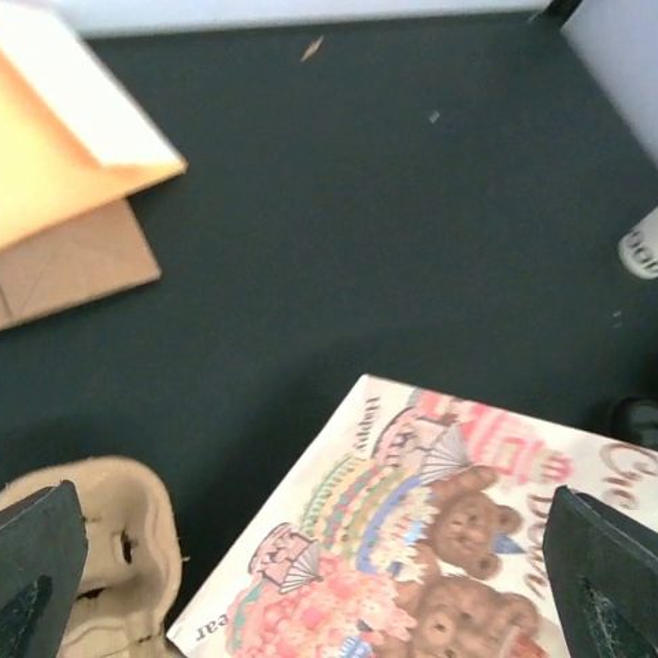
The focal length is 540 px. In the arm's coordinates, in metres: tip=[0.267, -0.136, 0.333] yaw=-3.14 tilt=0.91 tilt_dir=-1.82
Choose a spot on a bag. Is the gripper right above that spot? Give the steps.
Bag: pixel (462, 521)
Where the gripper would land: (181, 558)
Error right in the image: about 0.136 m
Error up in the image: about 0.018 m
Image right, in the arm's axes = (cos(yaw), sin(yaw)) = (cos(-3.14), sin(-3.14)) = (-1.000, -0.002)
Image up, in the arm's axes = (-sin(yaw), cos(yaw)) = (0.002, -1.000)
Move = error right * image right + error up * image up = 0.136 * (-1.000, -0.002) + 0.018 * (0.002, -1.000) = (-0.136, -0.018) m
Target = tip + move = (0.267, -0.136) + (-0.136, -0.018) = (0.131, -0.154) m
Distance to move = sqrt((-0.136)^2 + (-0.018)^2) = 0.137 m
Lined up (within 0.02 m)? 0.137 >= 0.02, so no
